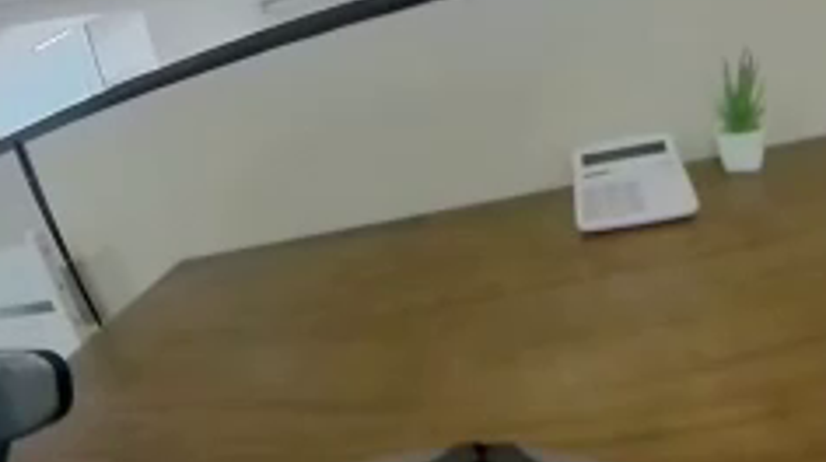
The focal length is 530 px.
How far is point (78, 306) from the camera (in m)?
0.829
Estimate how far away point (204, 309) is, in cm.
56.4
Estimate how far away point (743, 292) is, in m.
0.363
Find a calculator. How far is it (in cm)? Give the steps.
Location: (631, 187)
Edges: (574, 191), (688, 175)
Size in pixels = sqrt((688 - 574)^2 + (191 - 175)^2) = 115 px
Real size ≈ 12.2 cm
Depth = focal length * real size / size in pixels = 530 * 12.2 / 115 = 56.2 cm
